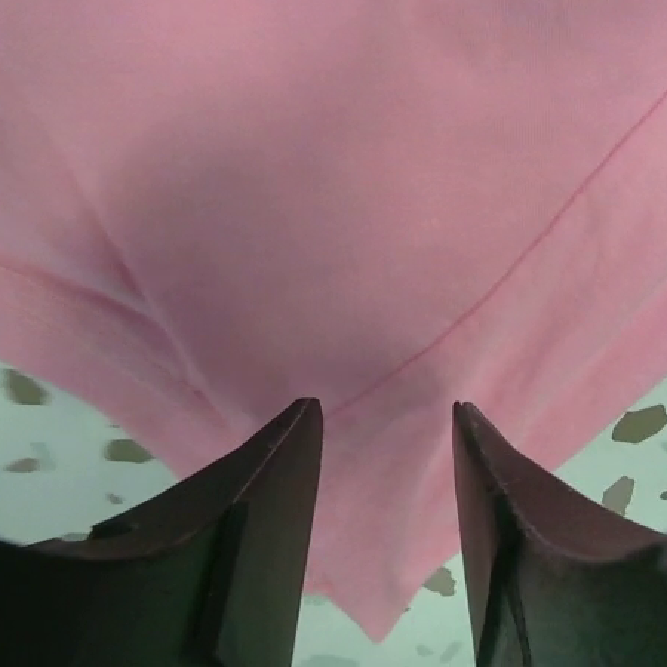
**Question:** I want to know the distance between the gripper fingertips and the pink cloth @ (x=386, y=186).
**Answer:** 0.057 m

